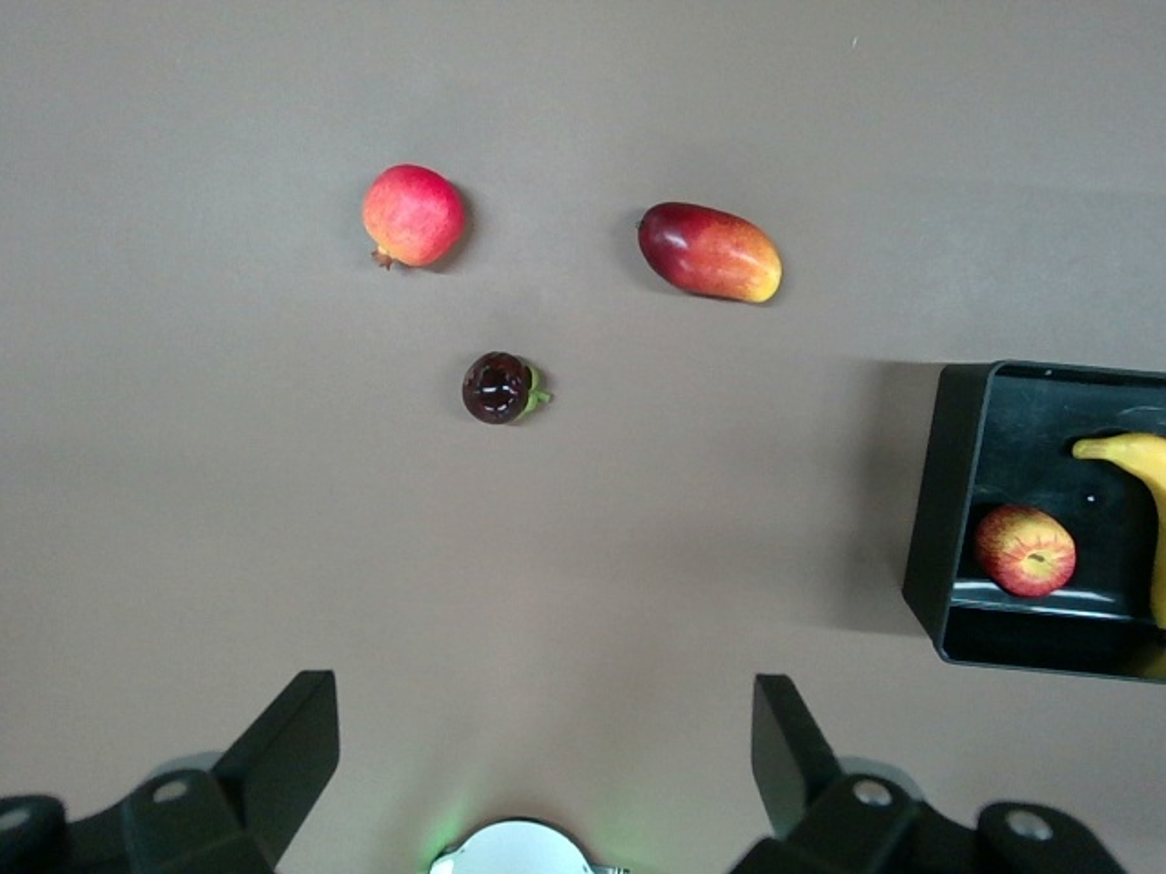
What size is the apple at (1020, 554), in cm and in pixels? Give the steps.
Real span: about 7.1 cm
Edge pixels: (994, 580), (1056, 519)
Span in pixels = sqrt((1056 - 994)^2 + (580 - 519)^2) = 87 px
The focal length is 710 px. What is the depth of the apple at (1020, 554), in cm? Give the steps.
Depth = focal length * real span / span in pixels = 710 * 7.1 / 87 = 57.9 cm
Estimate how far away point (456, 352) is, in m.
0.637
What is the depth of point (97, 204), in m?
0.632
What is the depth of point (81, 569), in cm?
69.7
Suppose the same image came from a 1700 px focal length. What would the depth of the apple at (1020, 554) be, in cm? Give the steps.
Depth = focal length * real span / span in pixels = 1700 * 7.1 / 87 = 138.7 cm
